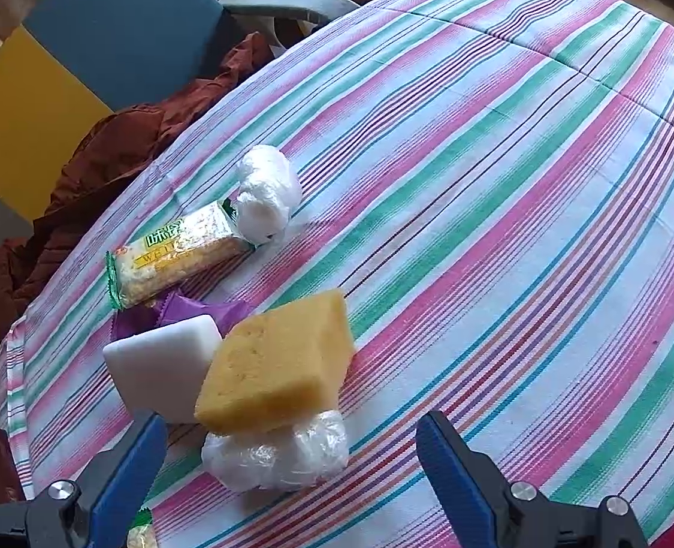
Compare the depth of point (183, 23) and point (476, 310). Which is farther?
point (183, 23)
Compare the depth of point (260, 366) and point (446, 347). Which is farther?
point (446, 347)
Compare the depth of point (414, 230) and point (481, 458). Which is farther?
point (414, 230)
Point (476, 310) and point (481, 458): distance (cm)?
10.3
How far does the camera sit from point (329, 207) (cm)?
24.6
